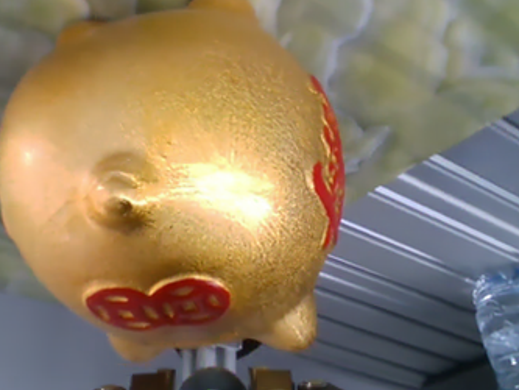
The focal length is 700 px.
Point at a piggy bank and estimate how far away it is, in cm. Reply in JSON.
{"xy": [169, 166], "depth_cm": 21.4}
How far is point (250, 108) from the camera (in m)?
0.222
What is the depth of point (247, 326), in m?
0.263
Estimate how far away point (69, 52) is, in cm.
24.2
